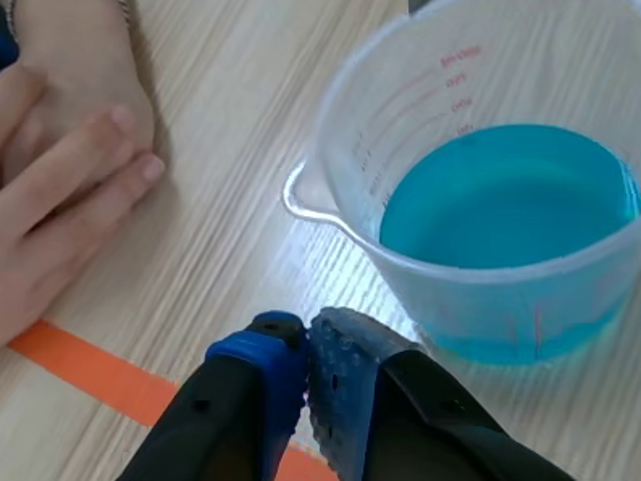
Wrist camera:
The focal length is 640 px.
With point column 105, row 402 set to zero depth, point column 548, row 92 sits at -4.9 cm.
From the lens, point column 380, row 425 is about 9.7 cm away.
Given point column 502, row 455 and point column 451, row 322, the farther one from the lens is point column 451, row 322.
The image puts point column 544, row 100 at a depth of 21.3 cm.
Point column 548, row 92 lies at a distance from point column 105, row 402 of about 20.3 cm.
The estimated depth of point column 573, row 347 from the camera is 20.5 cm.
